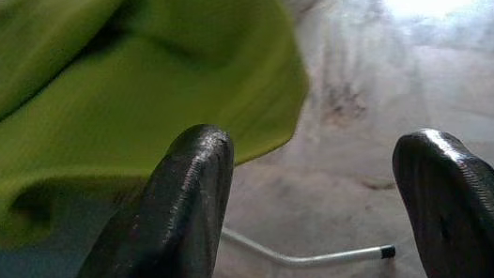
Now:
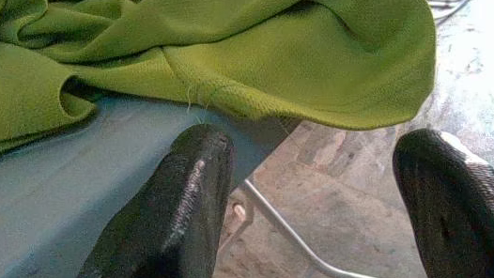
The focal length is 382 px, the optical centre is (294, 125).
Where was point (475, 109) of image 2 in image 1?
[384, 55]
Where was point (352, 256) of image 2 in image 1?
[313, 238]
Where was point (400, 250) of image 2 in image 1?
[356, 214]
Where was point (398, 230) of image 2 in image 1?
[348, 195]
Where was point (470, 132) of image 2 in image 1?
[387, 79]
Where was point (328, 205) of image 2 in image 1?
[275, 194]
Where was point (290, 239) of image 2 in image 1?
[245, 248]
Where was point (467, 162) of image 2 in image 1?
on the gripper
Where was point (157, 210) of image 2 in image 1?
on the gripper
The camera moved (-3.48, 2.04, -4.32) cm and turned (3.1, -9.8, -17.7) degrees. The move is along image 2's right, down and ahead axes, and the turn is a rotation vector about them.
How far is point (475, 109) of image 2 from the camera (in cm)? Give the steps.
Same point in image 1: (384, 55)
Lens distortion: small
With the camera's turn undone = (384, 55) rotated by (-3.1, 9.8, 17.7) degrees = (470, 115)
Shift in y = 115 - 109 = 6 px, too small to triangulate
Depth by eye: about 115.8 cm
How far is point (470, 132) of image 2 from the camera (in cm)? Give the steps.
Same point in image 1: (387, 79)
Lens distortion: small
With the camera's turn undone = (387, 79) rotated by (-3.1, 9.8, 17.7) degrees = (466, 140)
Shift in y = 140 - 132 = 8 px, too small to triangulate
Depth by eye: about 108.3 cm
